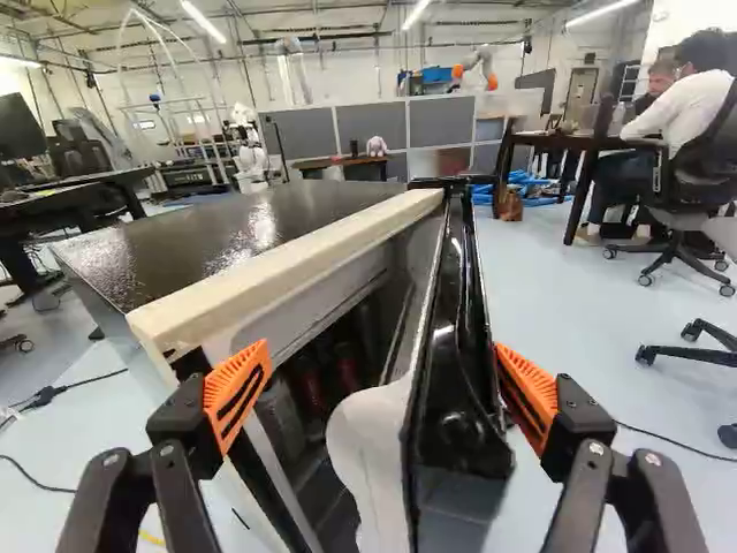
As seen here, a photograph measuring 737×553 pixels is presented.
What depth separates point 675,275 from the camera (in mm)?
1680

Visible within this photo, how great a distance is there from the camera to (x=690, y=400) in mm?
959

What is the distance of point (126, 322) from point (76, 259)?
0.594ft

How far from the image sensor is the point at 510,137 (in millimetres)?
2605

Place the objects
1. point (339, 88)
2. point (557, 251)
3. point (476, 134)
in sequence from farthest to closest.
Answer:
point (339, 88) → point (476, 134) → point (557, 251)

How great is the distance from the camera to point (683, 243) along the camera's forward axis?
1.689m

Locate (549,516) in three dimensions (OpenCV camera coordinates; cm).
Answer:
(44.3, 59.6, 71.0)

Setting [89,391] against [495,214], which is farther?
[495,214]

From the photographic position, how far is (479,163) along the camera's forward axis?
365.6cm

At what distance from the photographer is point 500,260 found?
6.667ft

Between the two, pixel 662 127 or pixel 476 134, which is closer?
pixel 662 127

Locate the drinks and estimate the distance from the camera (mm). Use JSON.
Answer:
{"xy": [344, 370], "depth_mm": 563}

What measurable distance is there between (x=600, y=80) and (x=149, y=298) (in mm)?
11101

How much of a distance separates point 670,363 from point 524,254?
3.795 ft

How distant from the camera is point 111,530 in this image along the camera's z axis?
82 millimetres

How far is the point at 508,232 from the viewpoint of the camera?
2.538 metres

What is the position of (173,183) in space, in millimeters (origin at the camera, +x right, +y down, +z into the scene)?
(-3744, -1913, 4875)

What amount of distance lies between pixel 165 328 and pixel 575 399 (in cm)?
22.1
